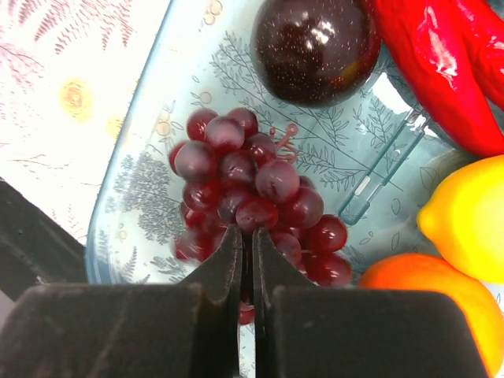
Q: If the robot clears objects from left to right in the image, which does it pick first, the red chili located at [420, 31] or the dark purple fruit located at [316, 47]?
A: the dark purple fruit
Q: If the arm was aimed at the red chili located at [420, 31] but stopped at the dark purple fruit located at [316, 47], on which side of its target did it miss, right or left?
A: left
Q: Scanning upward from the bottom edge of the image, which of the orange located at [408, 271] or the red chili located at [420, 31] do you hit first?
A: the orange
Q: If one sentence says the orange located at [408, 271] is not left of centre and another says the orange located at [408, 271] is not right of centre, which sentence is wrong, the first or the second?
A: the second
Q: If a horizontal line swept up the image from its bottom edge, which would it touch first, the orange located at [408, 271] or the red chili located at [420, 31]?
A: the orange
